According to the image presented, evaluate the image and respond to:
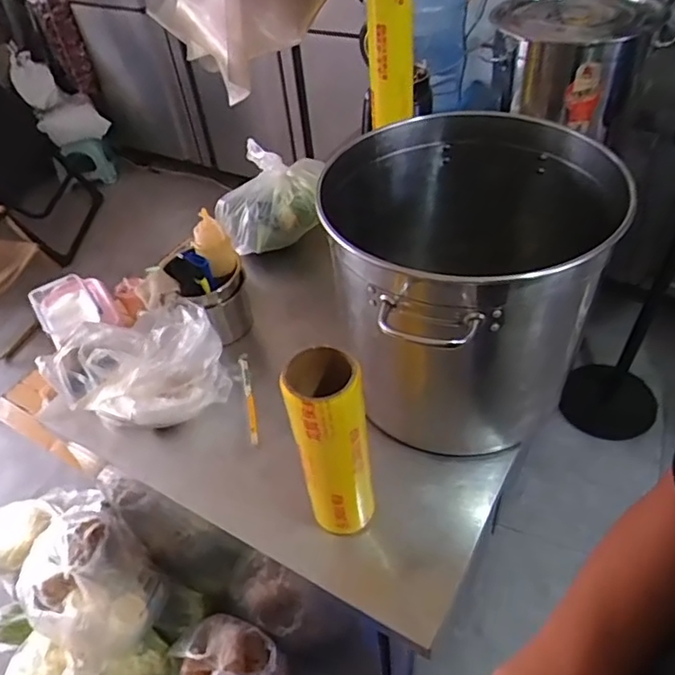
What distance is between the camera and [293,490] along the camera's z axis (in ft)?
2.893

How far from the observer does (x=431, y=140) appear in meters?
0.941

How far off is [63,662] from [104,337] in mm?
845

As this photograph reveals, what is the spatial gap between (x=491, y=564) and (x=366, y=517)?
3.021 ft

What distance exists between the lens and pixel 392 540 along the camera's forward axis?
2.799 feet

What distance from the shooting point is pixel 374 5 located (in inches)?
41.80

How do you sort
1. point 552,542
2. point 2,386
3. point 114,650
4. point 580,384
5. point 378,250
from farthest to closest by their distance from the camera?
1. point 2,386
2. point 580,384
3. point 552,542
4. point 114,650
5. point 378,250

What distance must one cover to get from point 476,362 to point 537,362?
0.085m

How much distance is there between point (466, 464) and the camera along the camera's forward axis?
3.000ft

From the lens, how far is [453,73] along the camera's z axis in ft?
5.546

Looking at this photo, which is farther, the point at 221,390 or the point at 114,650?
the point at 114,650

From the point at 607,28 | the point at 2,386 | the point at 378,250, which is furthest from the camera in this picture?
the point at 2,386

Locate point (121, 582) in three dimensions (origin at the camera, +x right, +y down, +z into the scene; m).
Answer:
(-0.511, 0.582, 1.353)

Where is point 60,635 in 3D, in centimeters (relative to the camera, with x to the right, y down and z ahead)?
(-61.6, 66.3, 127.2)

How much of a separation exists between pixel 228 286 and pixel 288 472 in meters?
0.377

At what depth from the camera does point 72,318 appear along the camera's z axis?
1592mm

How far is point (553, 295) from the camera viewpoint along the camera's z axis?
0.677m

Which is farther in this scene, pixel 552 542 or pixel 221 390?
pixel 552 542

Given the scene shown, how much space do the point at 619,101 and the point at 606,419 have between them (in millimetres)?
1020

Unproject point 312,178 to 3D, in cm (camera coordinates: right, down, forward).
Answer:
(-5.8, -36.3, 130.6)

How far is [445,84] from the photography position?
1.716m
